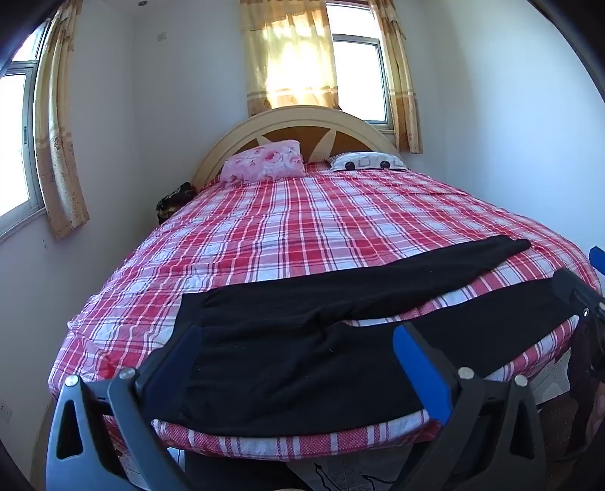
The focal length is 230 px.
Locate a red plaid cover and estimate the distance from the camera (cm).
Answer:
(321,219), 71.2 cm

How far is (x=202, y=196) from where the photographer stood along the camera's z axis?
51.66 inches

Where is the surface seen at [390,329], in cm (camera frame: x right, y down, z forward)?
(13.3, 10.1, 29.7)

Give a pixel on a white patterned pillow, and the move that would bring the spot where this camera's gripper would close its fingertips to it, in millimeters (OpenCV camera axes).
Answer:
[367,161], offset (522, -731, 1392)

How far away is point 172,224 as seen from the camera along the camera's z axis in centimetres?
88.8

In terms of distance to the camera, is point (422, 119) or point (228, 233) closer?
point (228, 233)

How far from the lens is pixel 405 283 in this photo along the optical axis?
37.6cm

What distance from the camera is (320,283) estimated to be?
1.389 feet

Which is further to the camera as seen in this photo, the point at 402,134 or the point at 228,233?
the point at 402,134

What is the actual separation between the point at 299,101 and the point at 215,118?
28.92 inches

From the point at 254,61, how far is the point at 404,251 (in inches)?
77.09

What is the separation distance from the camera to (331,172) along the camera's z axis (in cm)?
148.5

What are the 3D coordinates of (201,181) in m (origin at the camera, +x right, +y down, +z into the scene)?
(-0.823, -0.668, 1.835)

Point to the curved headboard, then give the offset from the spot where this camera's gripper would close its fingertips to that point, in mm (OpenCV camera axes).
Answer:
(303,121), offset (62, -1158, 1541)

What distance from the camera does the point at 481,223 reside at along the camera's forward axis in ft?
2.01

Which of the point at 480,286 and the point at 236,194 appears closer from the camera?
the point at 480,286

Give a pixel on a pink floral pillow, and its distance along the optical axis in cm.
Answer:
(265, 162), 137.7 cm

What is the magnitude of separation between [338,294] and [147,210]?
2120 millimetres

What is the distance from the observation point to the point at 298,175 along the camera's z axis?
4.552 ft

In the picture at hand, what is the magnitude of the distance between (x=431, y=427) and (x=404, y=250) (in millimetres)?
393

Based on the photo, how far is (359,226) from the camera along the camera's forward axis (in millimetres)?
655
